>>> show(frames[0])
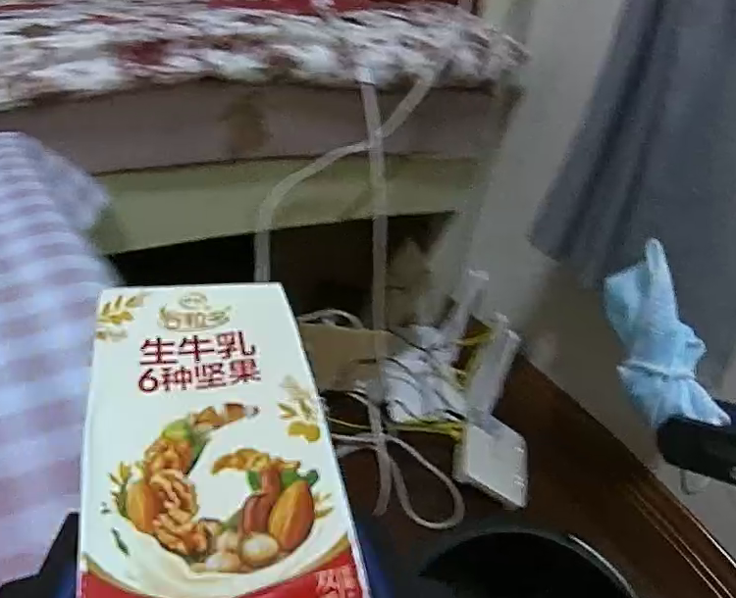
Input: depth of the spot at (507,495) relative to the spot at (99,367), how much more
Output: approx. 26 inches
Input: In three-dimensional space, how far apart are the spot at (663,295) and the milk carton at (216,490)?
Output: approx. 7 inches
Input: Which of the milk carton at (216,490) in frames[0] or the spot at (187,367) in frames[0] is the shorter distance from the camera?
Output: the milk carton at (216,490) in frames[0]
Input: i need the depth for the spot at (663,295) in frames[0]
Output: approx. 8 inches
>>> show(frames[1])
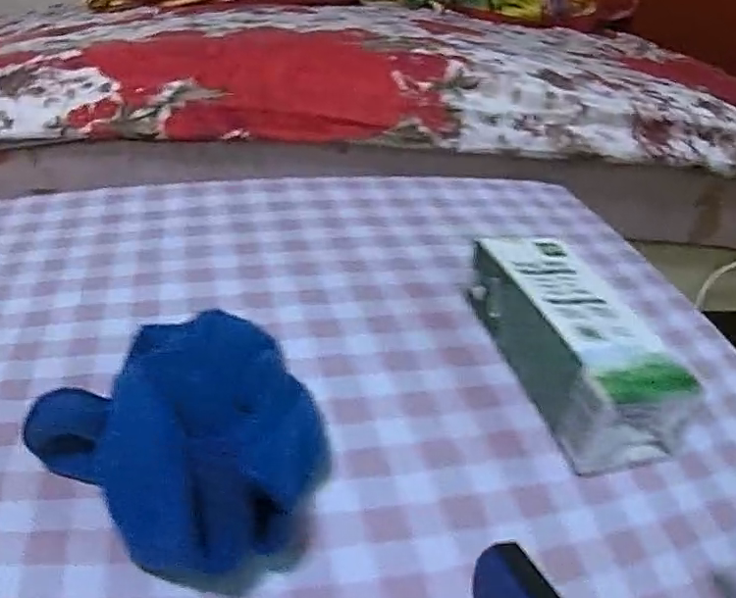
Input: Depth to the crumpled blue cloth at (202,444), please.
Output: approx. 6 inches
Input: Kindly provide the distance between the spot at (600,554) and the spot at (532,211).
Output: approx. 12 inches
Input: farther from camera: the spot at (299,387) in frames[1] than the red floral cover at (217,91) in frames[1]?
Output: no
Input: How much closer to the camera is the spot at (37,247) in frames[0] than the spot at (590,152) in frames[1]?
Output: 10 inches
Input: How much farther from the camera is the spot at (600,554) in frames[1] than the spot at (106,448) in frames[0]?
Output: 3 inches
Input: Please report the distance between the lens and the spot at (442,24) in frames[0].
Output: approx. 31 inches
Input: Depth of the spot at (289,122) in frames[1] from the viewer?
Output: approx. 18 inches
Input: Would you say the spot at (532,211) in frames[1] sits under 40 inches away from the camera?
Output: yes
